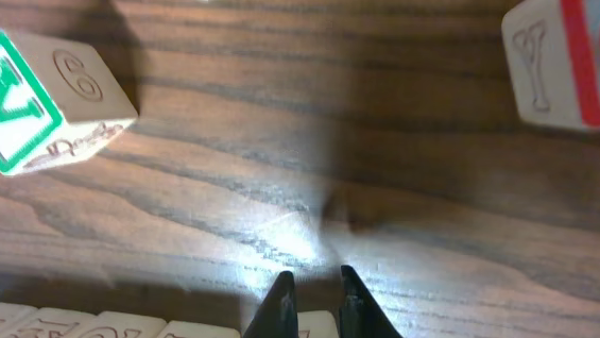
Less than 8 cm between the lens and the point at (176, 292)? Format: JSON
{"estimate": false}
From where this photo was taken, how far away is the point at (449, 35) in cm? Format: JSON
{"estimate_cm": 10}
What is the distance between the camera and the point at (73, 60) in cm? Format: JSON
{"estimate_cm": 11}
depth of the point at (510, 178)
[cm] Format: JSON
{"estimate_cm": 10}
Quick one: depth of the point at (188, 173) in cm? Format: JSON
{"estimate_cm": 12}
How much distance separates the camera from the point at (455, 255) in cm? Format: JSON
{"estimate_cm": 11}
